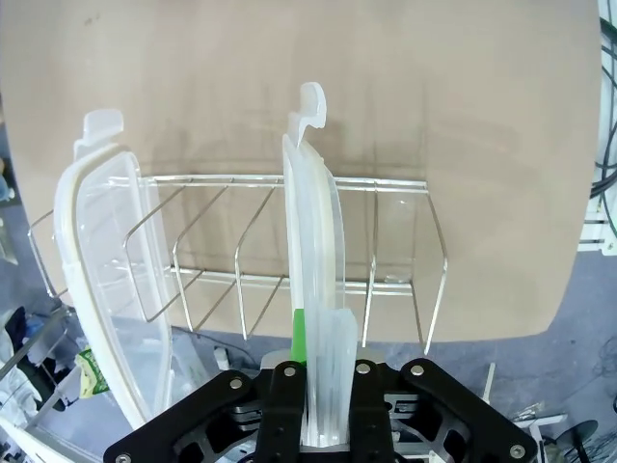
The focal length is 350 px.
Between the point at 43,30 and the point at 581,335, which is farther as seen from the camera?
the point at 581,335

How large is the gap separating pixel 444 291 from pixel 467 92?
16.7 centimetres

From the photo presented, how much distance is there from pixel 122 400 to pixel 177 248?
0.172 m

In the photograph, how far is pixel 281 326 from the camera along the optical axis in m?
0.328

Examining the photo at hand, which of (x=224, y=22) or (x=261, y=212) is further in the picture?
(x=261, y=212)

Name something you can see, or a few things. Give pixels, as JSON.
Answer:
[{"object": "translucent lid", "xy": [316, 222]}, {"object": "wire rack", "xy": [386, 182]}]

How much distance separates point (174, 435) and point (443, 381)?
0.079 meters

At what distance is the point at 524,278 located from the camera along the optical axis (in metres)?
0.268

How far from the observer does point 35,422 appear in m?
1.308

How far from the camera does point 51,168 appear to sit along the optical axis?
29.9cm

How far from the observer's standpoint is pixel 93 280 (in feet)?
0.447

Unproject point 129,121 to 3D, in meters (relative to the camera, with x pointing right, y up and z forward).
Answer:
(-0.154, 0.096, 0.263)

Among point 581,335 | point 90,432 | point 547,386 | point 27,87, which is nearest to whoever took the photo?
point 27,87

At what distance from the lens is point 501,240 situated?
0.844 feet

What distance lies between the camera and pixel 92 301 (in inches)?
5.26

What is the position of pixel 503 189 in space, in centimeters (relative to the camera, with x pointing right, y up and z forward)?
(15.0, 3.3, 23.9)

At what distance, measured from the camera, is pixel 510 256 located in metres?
0.262

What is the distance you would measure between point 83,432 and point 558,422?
3642 mm
